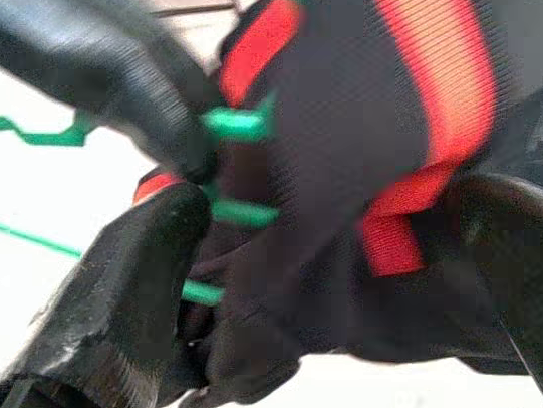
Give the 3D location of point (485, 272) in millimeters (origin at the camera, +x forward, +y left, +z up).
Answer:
(91, -49, -16)

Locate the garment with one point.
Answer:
(346,124)

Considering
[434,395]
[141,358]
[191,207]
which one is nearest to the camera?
[141,358]

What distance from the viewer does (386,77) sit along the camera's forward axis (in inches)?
3.29

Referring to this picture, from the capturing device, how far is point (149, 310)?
6.6cm

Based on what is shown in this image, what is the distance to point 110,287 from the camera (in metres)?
0.060

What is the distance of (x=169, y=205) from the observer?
0.266ft

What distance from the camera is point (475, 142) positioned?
3.80 inches

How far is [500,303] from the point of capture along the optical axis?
86mm

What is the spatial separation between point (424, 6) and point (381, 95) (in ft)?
0.063

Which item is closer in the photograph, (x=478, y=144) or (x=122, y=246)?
(x=122, y=246)

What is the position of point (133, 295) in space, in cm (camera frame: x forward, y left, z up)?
(6.2, 2.2, -1.4)

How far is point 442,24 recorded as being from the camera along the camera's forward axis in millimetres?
82

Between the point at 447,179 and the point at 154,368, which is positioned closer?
the point at 154,368

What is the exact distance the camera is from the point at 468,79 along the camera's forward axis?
0.086 m

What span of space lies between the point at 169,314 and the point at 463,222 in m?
0.070

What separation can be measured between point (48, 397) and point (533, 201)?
0.090m
